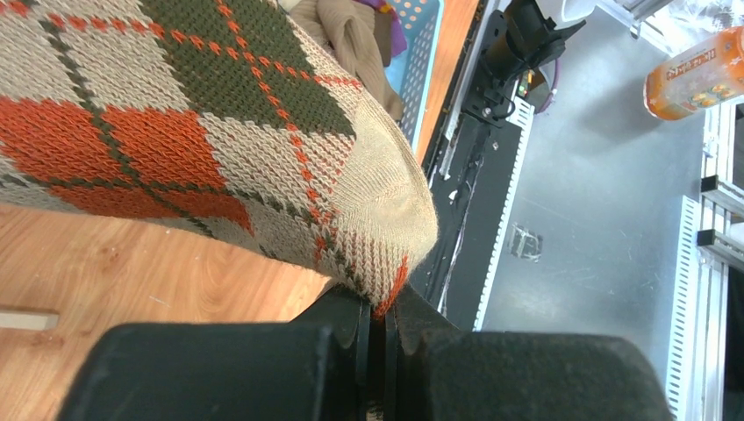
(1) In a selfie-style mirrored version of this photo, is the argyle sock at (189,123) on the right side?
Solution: yes
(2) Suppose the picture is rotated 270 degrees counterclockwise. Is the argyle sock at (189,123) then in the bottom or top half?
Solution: top
